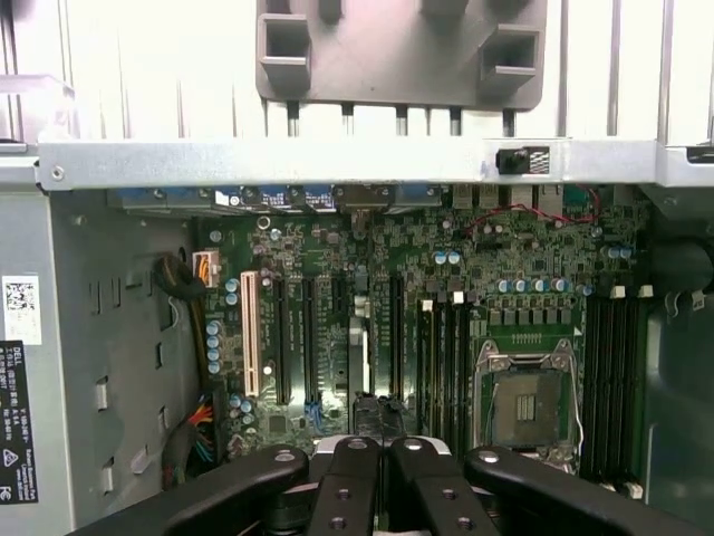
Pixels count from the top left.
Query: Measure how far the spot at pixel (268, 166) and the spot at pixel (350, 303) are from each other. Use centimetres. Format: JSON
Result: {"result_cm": 17.0}
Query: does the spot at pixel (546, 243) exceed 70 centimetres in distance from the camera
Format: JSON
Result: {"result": false}
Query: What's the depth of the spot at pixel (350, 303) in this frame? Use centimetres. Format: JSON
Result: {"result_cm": 31.2}
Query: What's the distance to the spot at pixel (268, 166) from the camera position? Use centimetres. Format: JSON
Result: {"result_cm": 15.5}
